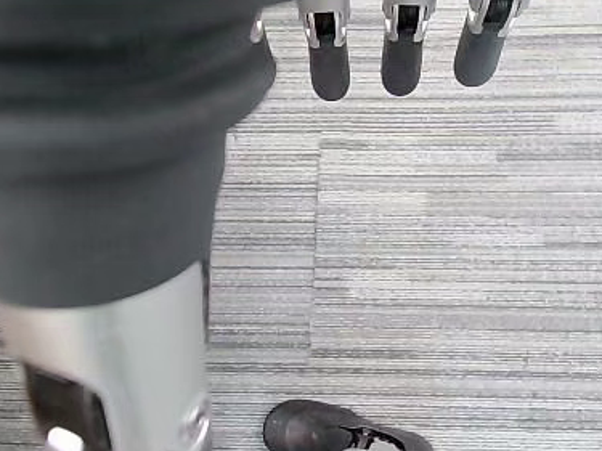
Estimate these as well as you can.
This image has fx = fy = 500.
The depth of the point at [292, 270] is 0.55m.
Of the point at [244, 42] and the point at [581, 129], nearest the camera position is the point at [244, 42].
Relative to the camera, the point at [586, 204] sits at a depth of 0.55m.
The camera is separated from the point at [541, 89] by 0.60m.
